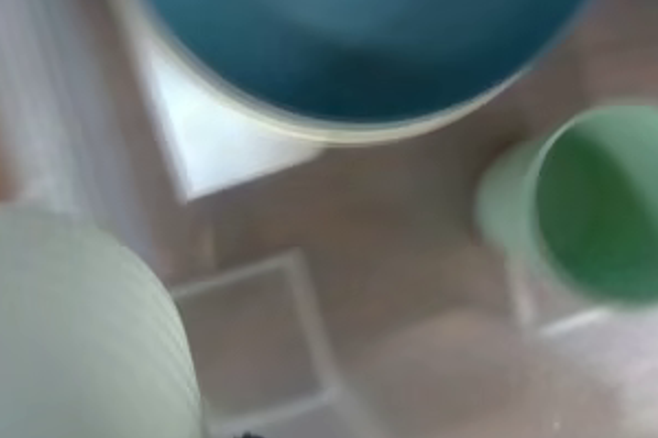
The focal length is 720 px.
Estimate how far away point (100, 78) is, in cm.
35.0
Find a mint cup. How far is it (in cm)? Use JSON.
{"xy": [606, 199], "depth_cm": 31.9}
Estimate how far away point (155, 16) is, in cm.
29.5
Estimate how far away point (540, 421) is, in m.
0.36
